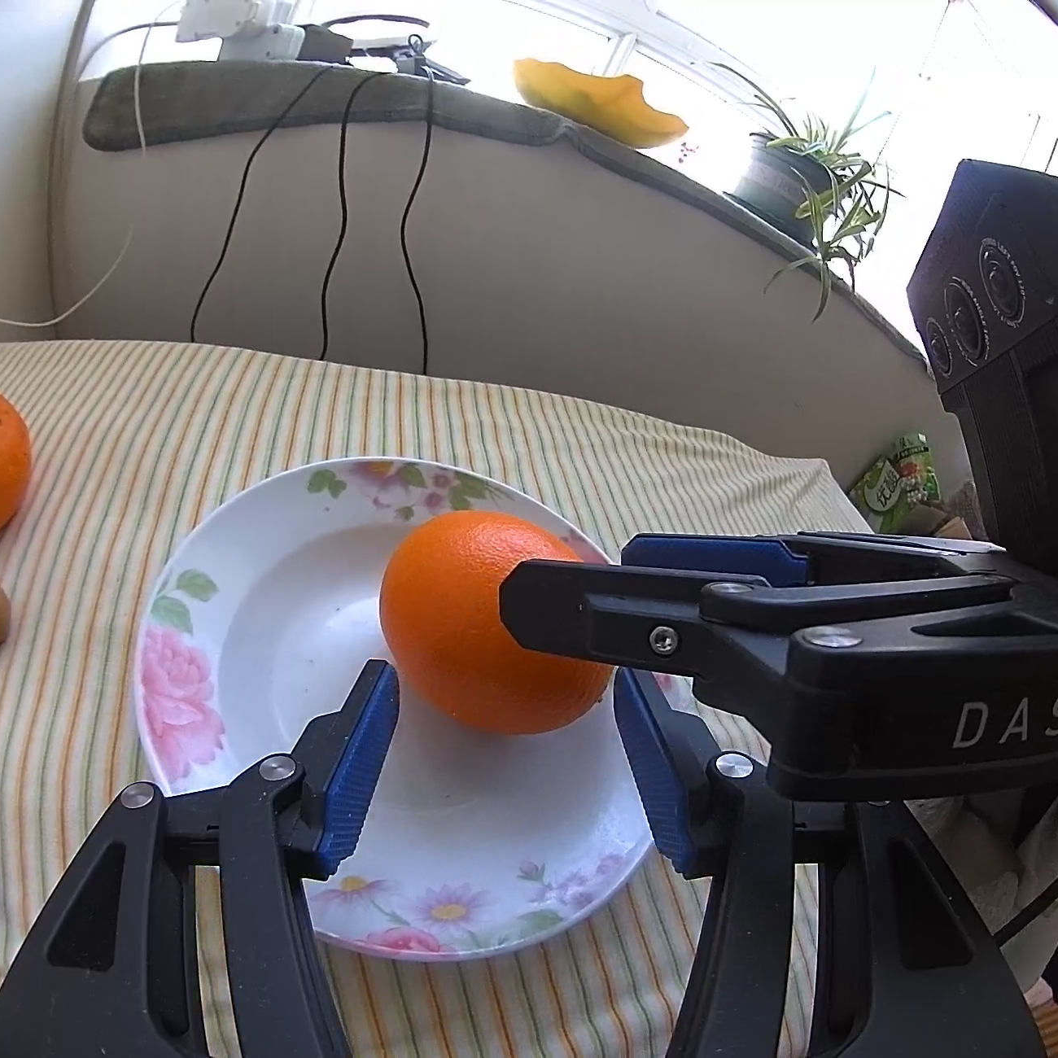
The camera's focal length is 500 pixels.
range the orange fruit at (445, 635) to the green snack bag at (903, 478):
86.0 cm.
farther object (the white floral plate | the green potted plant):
The green potted plant.
